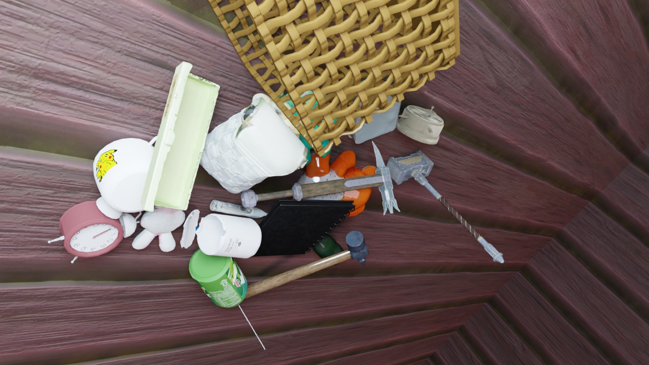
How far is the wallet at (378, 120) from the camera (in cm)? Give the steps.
Opposite edges: (349, 136), (399, 109)
True size ≈ 10.5 cm
Size in the image = √((399 - 349)² + (136 - 109)²) = 57 px
Focal length ≈ 470 px
Depth = focal length × true size / size in the image = 470 × 10.5 / 57 = 86.6 cm
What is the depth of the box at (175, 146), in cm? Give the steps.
Opposite edges: (189, 63), (150, 211)
True size ≈ 20.2 cm
Size in the image = √((189 - 150)² + (211 - 63)²) = 153 px
Depth = focal length × true size / size in the image = 470 × 20.2 / 153 = 62.1 cm
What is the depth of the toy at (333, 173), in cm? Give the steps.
Opposite edges: (306, 165), (371, 193)
True size ≈ 14.4 cm
Size in the image = √((371 - 306)² + (193 - 165)²) = 71 px
Depth = focal length × true size / size in the image = 470 × 14.4 / 71 = 95.3 cm
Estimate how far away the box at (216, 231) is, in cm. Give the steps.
Opposite edges: (183, 229), (261, 242)
True size ≈ 14.2 cm
Size in the image = √((261 - 183)² + (242 - 229)²) = 79 px
Depth = focal length × true size / size in the image = 470 × 14.2 / 79 = 84.5 cm
